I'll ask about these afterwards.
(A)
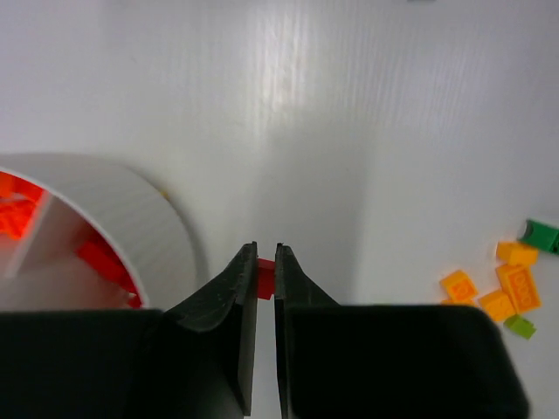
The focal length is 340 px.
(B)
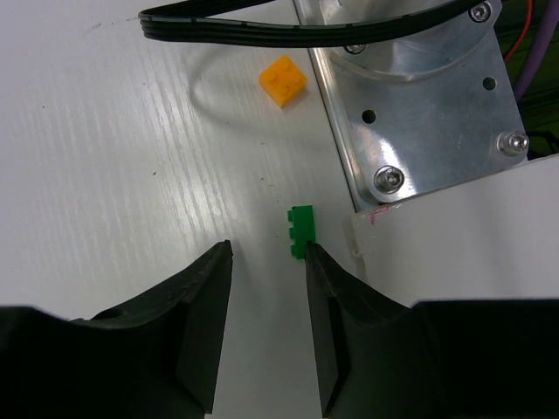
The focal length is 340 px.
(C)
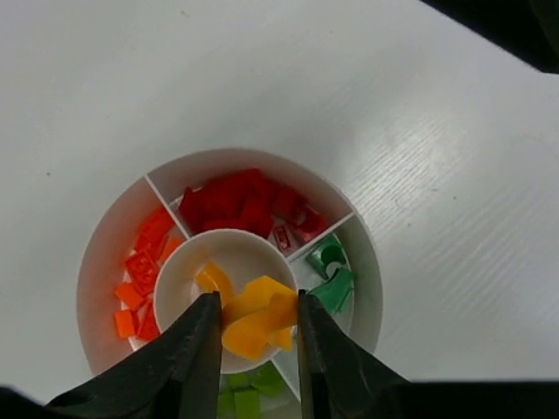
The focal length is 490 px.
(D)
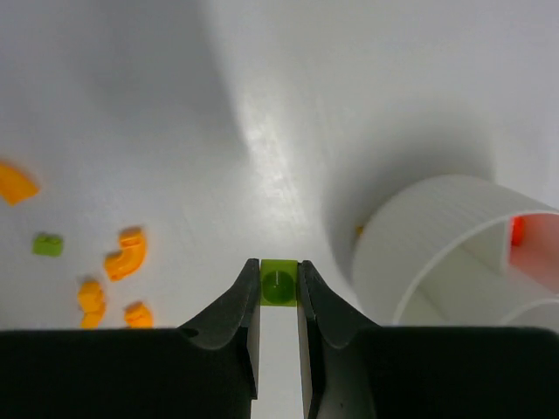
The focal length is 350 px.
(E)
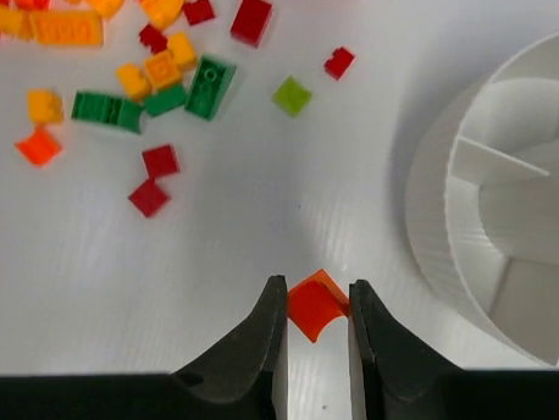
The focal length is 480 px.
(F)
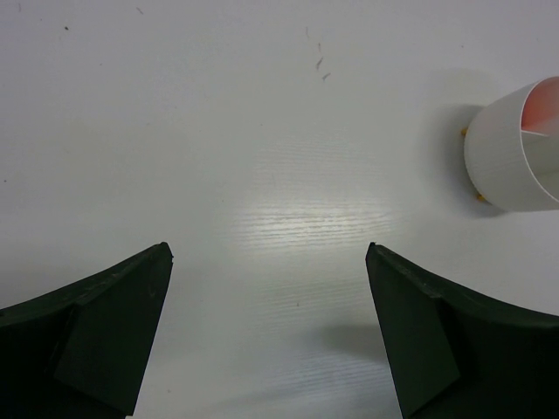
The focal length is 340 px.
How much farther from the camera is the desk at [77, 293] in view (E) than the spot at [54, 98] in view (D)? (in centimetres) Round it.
8
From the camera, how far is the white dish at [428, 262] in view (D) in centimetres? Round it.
18
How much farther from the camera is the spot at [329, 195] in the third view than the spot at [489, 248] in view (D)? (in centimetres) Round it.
5
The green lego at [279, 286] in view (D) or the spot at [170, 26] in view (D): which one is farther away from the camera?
spot at [170, 26] in view (D)
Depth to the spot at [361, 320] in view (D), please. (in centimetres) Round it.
8
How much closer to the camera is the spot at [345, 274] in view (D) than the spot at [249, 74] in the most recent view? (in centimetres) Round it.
8
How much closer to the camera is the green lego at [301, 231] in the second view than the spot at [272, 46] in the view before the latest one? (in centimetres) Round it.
12
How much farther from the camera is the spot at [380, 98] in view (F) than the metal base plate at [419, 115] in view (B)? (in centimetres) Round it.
26
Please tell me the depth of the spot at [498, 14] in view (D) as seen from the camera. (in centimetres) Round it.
23
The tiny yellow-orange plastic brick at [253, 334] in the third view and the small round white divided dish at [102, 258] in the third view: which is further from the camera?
small round white divided dish
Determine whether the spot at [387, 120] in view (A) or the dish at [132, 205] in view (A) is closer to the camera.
dish at [132, 205] in view (A)
